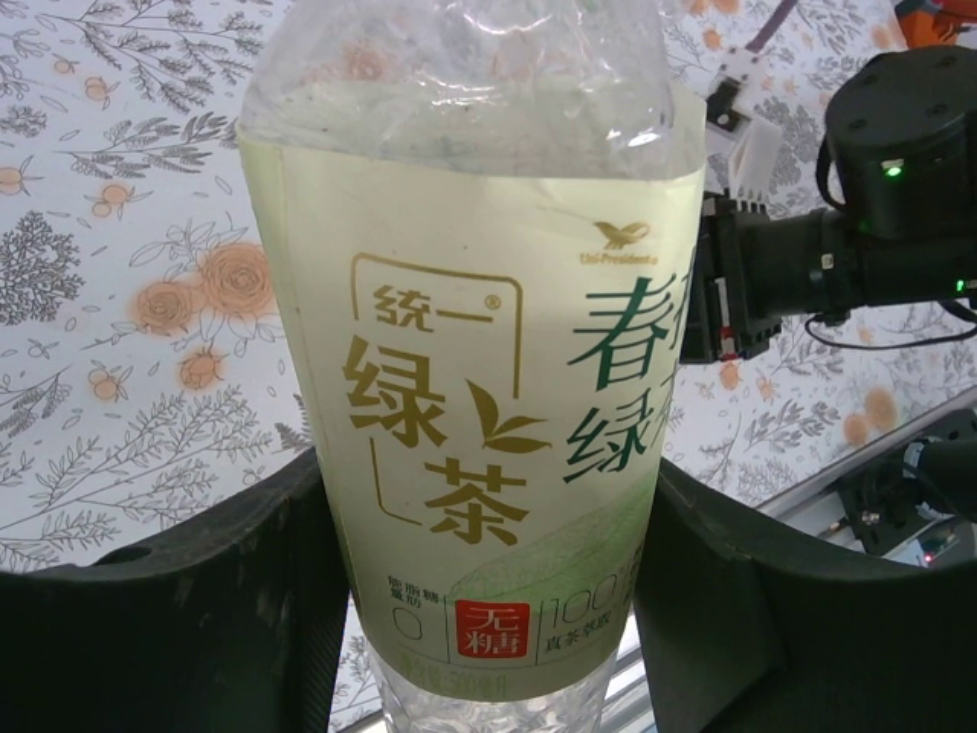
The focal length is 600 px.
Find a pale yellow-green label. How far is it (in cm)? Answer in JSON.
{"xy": [483, 327], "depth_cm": 6.9}
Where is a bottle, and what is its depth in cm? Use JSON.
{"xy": [473, 171], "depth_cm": 6.3}
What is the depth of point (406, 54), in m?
0.068
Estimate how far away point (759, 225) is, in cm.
33.8
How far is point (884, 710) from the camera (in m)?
0.049
